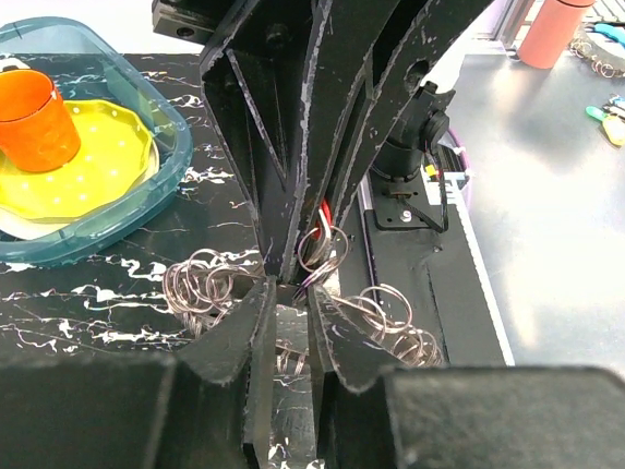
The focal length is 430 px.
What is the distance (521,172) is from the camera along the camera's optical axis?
586 mm

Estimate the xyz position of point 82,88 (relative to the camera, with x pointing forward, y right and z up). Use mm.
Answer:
(613, -339, 214)

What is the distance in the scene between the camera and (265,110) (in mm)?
137

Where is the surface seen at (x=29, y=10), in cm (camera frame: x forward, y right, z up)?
(64.6, -44.0, 34.9)

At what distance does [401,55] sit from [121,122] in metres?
0.525

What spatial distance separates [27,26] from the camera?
560 millimetres

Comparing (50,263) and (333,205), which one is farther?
(50,263)

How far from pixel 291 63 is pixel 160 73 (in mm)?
595

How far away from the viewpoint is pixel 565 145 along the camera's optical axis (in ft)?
2.037

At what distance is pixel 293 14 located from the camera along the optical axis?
12.2 cm

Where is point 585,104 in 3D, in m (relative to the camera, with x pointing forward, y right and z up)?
(0.674, 0.428, 0.205)

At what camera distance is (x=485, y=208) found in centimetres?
54.8

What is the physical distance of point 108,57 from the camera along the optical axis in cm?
53.9

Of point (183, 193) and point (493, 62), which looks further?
point (493, 62)

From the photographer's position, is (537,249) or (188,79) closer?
(537,249)

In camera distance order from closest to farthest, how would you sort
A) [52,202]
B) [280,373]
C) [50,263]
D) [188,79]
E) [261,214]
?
1. [261,214]
2. [280,373]
3. [50,263]
4. [52,202]
5. [188,79]

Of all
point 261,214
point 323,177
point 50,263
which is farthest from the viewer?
point 50,263

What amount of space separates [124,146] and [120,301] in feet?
0.677

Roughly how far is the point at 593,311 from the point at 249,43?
503 millimetres

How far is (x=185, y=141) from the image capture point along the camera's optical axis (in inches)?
18.16

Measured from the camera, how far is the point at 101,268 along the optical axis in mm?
462

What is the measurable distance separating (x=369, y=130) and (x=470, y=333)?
1.252 ft
